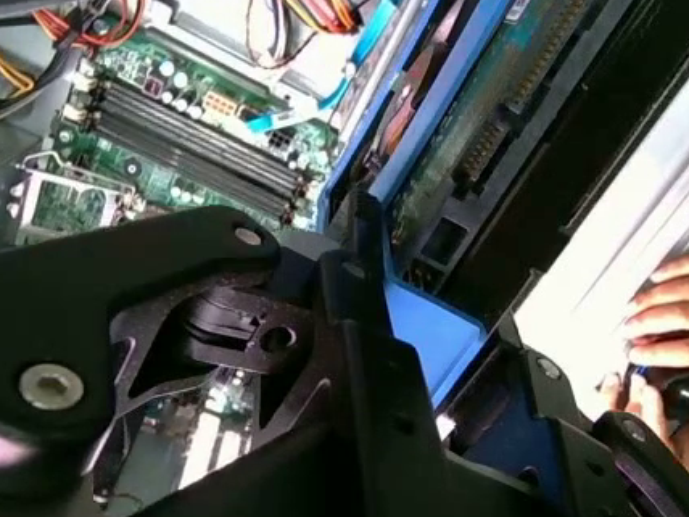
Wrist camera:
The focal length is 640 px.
**Question:** Guess how far the spot at x=454, y=385 is from the lens.
**Answer:** 13.3 cm.

**Question:** Guess how far the spot at x=2, y=356 is from the lens.
**Answer:** 6.8 cm.

**Question:** Guess how far the spot at x=24, y=322 is from the lens.
**Answer:** 7.3 cm.

**Question:** Guess how far the spot at x=538, y=195 is from the lens.
**Answer:** 12.5 cm.

**Question:** Guess how far the spot at x=21, y=451 is from the lens.
**Answer:** 6.2 cm.

**Question:** Guess how far the spot at x=15, y=29 is from the lens.
**Answer:** 40.1 cm.

